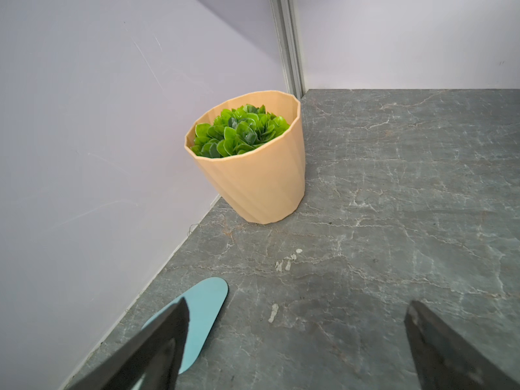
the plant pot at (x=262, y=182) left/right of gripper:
left
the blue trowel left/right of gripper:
left
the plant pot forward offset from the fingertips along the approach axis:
15.2 centimetres
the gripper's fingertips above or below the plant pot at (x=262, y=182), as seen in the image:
below
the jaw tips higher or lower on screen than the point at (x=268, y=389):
higher
